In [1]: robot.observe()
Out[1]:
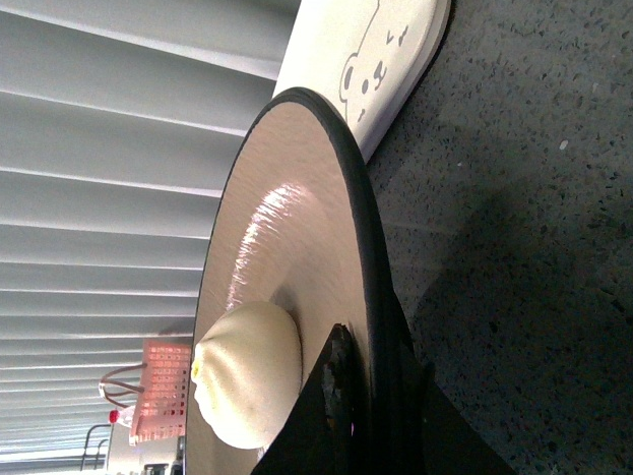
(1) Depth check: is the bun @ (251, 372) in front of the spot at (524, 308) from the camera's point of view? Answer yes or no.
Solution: no
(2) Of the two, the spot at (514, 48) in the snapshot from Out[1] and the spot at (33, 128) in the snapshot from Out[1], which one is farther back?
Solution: spot at (33, 128) in the snapshot from Out[1]
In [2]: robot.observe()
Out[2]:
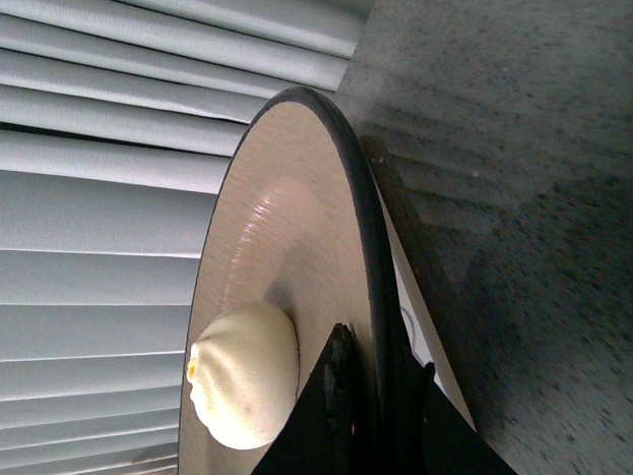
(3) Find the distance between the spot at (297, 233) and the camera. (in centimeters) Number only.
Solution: 17
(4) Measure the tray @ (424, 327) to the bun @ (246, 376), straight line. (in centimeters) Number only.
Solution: 10
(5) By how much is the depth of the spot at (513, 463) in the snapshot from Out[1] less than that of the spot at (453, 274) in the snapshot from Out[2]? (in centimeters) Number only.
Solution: 8
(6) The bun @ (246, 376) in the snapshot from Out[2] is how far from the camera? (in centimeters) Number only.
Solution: 15
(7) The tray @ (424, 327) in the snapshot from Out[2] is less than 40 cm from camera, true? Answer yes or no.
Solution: yes
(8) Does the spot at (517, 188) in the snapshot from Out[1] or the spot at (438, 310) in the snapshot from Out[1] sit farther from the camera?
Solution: spot at (438, 310) in the snapshot from Out[1]
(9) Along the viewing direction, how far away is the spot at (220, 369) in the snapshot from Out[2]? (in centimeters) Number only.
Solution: 15
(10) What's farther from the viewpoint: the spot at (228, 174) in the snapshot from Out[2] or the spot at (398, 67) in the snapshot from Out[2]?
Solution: spot at (398, 67) in the snapshot from Out[2]
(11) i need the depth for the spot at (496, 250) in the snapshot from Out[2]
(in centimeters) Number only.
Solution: 18
